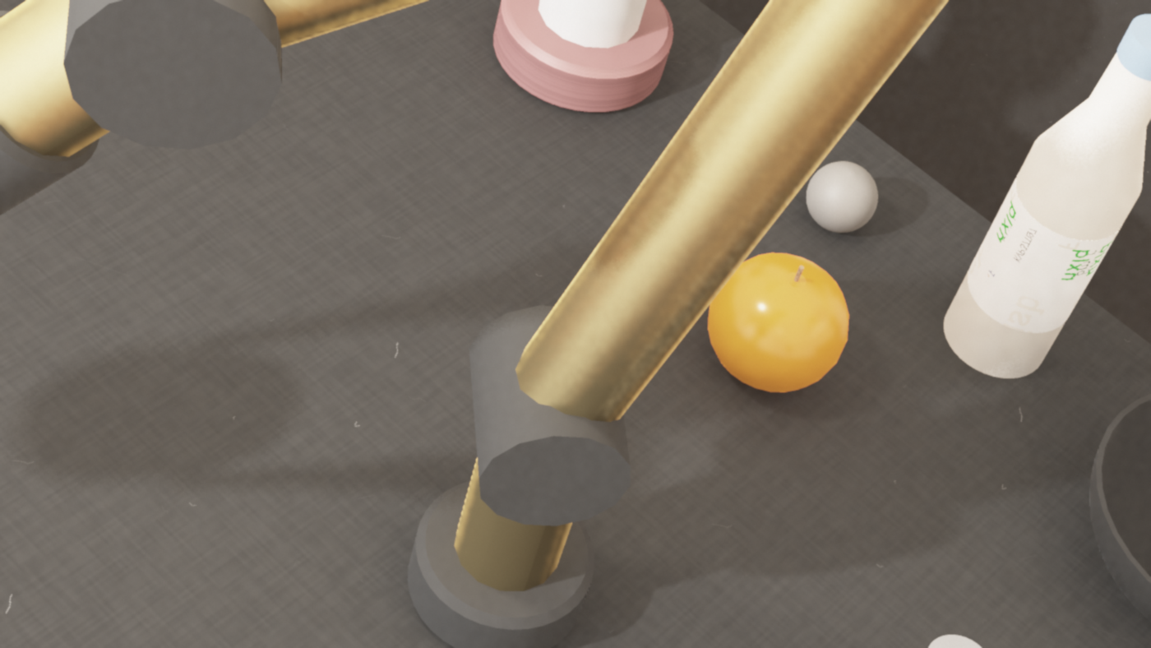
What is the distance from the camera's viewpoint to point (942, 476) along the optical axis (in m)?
1.107

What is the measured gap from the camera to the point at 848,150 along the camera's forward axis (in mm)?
1260

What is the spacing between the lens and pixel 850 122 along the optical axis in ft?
2.486

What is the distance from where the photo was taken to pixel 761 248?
3.906 feet

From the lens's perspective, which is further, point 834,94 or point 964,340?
point 964,340

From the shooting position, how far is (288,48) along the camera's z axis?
1.219m

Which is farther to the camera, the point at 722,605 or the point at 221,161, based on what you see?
the point at 221,161

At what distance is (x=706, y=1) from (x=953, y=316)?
0.731 metres

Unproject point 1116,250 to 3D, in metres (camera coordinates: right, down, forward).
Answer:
(0.430, -0.058, 1.652)

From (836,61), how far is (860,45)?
0.034ft

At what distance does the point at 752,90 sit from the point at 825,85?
0.028m

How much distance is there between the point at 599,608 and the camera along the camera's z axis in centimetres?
100.8

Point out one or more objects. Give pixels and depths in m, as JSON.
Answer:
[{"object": "bottle", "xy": [1056, 221], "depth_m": 1.072}]

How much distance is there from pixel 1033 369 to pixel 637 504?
261mm

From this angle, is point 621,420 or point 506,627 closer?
point 621,420

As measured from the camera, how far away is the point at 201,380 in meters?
1.049

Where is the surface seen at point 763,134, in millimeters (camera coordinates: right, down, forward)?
(68, -68, 750)

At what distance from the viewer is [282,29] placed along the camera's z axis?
644 millimetres
